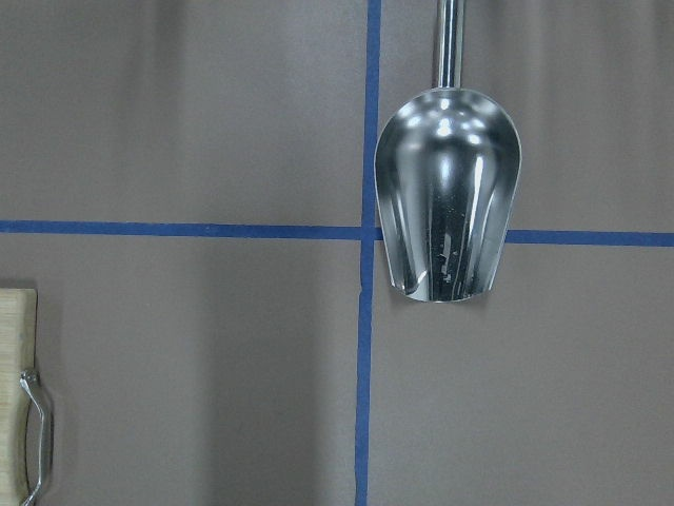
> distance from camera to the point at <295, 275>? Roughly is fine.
The estimated depth of the point at <295, 275> from the camera is 37cm.
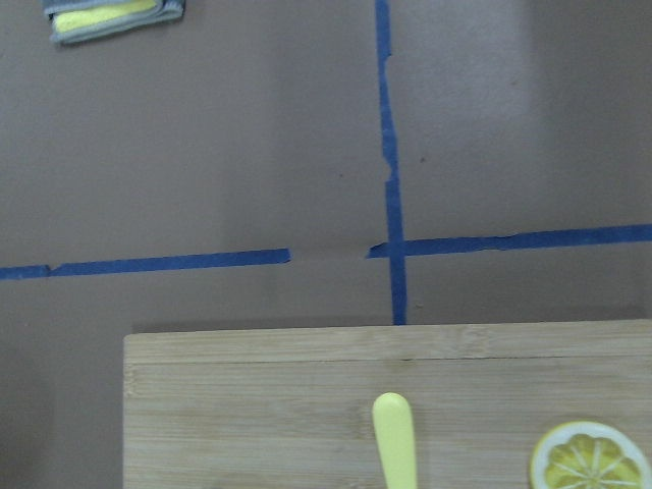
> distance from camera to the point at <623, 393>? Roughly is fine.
The estimated depth of the point at <623, 393> from the camera is 25cm.
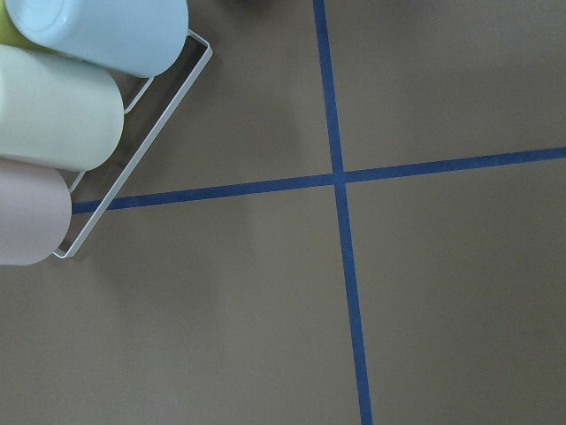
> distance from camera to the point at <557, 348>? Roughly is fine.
The estimated depth of the point at <557, 348> from the camera is 36cm.
